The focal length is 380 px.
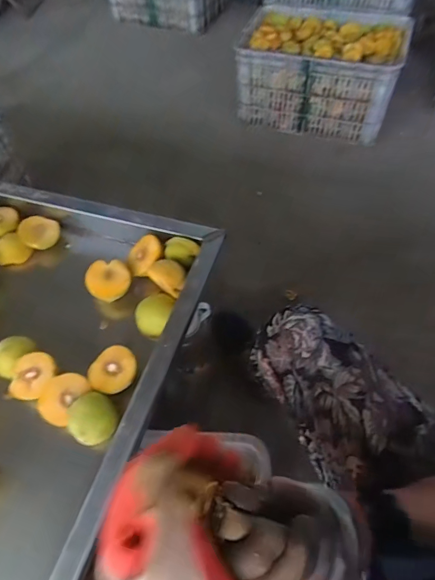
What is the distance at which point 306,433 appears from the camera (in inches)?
17.58

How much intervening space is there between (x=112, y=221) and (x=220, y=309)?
0.49m

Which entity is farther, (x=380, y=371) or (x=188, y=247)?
(x=188, y=247)

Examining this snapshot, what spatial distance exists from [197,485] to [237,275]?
2.537ft

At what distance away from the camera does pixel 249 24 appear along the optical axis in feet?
4.46

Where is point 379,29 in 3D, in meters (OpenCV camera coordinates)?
(0.504, -0.808, 1.184)

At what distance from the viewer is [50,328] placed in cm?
67.2

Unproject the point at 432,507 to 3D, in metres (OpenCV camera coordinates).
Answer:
(0.195, 0.198, 0.346)

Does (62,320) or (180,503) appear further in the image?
(62,320)

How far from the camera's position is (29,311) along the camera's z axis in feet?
2.15

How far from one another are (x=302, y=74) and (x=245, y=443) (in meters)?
1.14

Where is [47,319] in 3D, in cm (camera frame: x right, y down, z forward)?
(-29.7, 5.1, 66.9)

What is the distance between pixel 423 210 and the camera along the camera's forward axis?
140.7 cm

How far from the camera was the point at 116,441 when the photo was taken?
41.6 centimetres

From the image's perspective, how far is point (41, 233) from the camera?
0.63 metres

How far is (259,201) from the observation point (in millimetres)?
1357

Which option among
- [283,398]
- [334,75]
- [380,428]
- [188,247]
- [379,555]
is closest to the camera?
[379,555]

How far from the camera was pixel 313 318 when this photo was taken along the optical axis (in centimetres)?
44.4

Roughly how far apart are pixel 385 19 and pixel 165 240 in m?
1.14

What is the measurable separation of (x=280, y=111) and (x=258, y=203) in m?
0.33

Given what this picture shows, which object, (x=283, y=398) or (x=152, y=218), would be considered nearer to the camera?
(x=283, y=398)

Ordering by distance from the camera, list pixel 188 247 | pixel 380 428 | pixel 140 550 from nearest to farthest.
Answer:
1. pixel 140 550
2. pixel 380 428
3. pixel 188 247

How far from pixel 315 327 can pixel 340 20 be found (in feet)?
3.93
